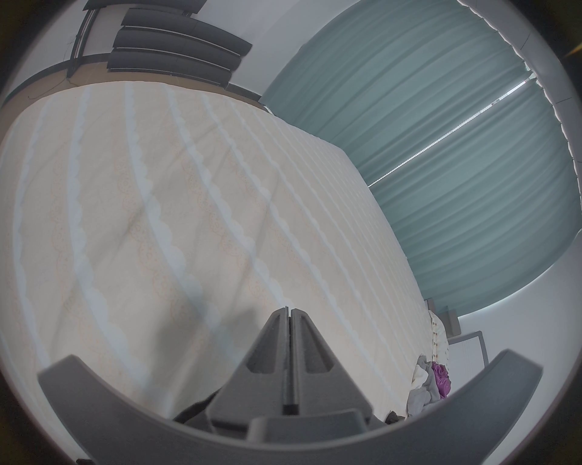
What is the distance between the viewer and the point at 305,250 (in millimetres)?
248

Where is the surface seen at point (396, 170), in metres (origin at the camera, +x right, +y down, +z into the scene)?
(0.887, -0.521, 1.117)

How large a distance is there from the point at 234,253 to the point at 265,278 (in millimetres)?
47

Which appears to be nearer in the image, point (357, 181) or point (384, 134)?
point (357, 181)

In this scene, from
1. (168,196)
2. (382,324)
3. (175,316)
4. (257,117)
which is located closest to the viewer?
(175,316)

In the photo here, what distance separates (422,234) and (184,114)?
1.65m

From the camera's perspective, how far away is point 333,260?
0.952ft

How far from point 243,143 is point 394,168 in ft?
4.40

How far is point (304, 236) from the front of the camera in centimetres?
26.2

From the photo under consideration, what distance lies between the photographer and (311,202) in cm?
33.2

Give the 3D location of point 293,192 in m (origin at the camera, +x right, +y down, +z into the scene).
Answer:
(0.006, -0.078, 0.301)

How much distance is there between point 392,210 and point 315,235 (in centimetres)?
128.5

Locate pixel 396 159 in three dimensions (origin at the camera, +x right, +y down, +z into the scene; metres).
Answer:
(0.888, -0.612, 1.088)

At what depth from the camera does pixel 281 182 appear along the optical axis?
29.0cm

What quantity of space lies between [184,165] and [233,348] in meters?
0.21

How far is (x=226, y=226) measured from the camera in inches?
6.85

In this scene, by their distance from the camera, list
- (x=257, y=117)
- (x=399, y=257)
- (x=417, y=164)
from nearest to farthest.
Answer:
(x=257, y=117), (x=399, y=257), (x=417, y=164)

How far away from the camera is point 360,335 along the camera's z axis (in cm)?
24.8

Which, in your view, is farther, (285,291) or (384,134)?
(384,134)

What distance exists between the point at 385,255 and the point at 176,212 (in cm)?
66.0

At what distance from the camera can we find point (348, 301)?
265 mm

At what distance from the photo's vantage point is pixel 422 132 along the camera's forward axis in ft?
2.95

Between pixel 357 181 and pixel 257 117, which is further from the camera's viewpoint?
pixel 357 181
